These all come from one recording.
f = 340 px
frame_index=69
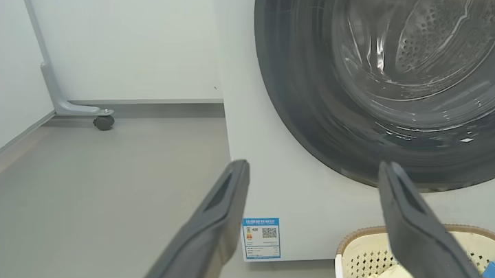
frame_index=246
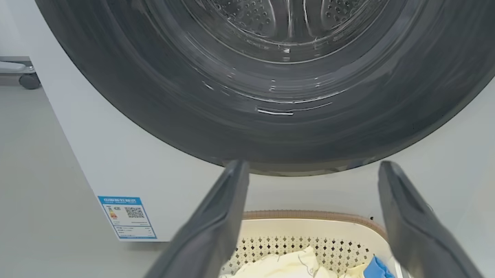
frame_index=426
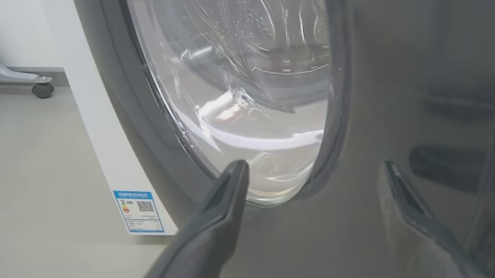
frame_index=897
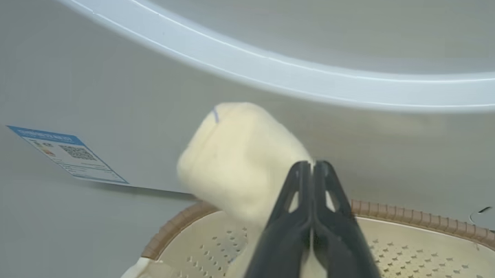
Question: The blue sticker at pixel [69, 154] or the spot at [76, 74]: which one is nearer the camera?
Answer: Closer: the spot at [76, 74]

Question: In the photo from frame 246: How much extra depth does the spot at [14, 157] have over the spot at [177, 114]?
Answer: Roughly 49.9 cm.

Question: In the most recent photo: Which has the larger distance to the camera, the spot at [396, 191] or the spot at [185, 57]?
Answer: That's the spot at [396, 191].

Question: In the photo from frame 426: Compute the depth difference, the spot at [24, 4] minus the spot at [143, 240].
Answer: The spot at [24, 4] is 43.9 cm farther back.

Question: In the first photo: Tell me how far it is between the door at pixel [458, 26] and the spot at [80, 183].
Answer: About 96.6 cm, straight-line.

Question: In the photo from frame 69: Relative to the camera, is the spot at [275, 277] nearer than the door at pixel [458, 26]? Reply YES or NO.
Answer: NO.

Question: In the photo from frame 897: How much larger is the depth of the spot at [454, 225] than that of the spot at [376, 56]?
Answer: 5.1 cm more distance.

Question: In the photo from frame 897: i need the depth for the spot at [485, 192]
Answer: The spot at [485, 192] sits about 24.4 cm away.

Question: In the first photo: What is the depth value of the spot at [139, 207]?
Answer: The camera is 87.3 cm from the spot at [139, 207].

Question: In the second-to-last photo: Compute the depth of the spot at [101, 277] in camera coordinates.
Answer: Depth: 64.5 cm.

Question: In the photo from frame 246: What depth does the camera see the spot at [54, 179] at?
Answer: Approximately 82.3 cm.

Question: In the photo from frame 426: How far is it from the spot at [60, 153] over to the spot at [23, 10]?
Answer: They're about 52.1 cm apart.

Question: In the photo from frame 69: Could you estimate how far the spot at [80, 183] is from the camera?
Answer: About 99.2 cm.

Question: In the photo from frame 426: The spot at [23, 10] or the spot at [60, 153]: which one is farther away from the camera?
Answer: The spot at [23, 10] is more distant.

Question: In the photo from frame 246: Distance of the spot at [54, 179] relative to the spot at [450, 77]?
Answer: About 81.6 cm.

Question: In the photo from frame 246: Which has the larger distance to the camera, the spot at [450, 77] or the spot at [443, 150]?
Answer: The spot at [443, 150] lies farther out.

